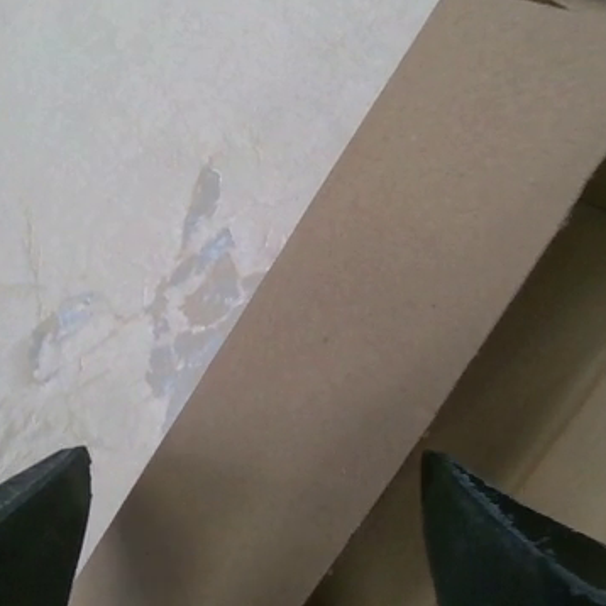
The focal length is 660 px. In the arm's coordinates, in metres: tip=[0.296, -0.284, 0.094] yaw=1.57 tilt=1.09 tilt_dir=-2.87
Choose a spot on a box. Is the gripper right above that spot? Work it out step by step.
Box: at (540, 105)
Spot straight below the gripper: (253, 466)
Gap right in the image ≈ 0.067 m
Gap up in the image ≈ 0.061 m
Image right, in the arm's axes = (cos(yaw), sin(yaw)) = (cos(1.57), sin(1.57)) = (0.001, 1.000)
Image up, in the arm's axes = (-sin(yaw), cos(yaw)) = (-1.000, 0.001)
Move = gap right × image right + gap up × image up = 0.067 × (0.001, 1.000) + 0.061 × (-1.000, 0.001) = (-0.061, 0.067) m
New position = tip + move = (0.296, -0.284) + (-0.061, 0.067) = (0.235, -0.217) m
Length of the move = √((-0.061)² + 0.067²) = 0.091 m
Lined up (within 0.02 m)? 0.091 ≥ 0.02, so no
